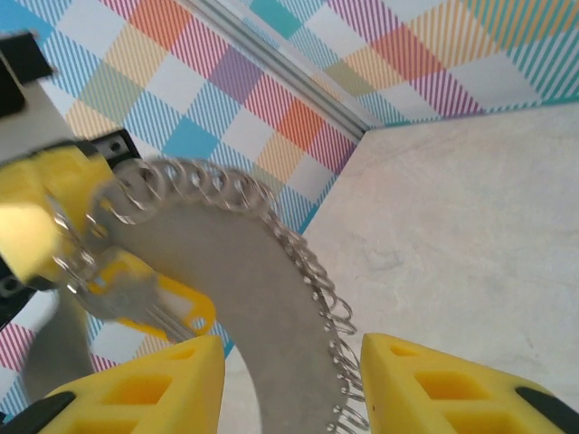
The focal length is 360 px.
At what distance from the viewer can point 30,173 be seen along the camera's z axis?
0.484ft

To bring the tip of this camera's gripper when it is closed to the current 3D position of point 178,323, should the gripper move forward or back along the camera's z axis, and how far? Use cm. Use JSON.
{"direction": "forward", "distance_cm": 4.4}

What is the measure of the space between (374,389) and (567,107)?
0.454 m

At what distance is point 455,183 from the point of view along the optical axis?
46.9cm

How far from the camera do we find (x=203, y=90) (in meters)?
0.726

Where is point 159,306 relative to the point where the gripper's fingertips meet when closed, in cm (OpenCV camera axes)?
(-4.9, -0.2, 4.0)

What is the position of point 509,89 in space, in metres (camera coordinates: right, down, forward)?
(0.285, -0.164, 0.447)

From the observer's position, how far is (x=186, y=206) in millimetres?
133

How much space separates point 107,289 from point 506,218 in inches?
15.43

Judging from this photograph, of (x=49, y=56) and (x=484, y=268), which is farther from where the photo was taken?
(x=49, y=56)

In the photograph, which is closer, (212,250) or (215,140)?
(212,250)

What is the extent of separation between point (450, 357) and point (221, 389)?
56 millimetres

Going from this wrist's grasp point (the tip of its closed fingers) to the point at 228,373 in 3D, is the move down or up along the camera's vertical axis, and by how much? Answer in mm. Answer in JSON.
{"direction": "down", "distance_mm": 281}

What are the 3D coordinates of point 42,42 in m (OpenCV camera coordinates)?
(-0.435, -0.314, 0.630)

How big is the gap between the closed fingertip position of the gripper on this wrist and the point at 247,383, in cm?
60.7

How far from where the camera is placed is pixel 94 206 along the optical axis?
0.125 m

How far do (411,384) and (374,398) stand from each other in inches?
0.71

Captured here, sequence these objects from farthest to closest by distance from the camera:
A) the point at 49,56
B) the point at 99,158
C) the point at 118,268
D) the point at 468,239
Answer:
the point at 49,56 > the point at 468,239 > the point at 99,158 > the point at 118,268

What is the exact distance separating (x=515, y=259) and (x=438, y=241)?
101 millimetres

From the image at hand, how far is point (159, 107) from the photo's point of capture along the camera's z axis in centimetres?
70.6

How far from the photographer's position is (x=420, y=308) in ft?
1.336

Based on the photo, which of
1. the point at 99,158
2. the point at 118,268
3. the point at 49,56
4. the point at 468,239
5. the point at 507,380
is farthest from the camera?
the point at 49,56

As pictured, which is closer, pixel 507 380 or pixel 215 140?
pixel 507 380

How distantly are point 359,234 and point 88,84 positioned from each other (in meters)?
0.572

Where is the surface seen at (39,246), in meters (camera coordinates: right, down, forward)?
(-0.088, 0.010, 0.126)

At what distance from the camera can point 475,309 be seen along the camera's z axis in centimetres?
35.1

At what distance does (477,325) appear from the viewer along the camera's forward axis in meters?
0.342
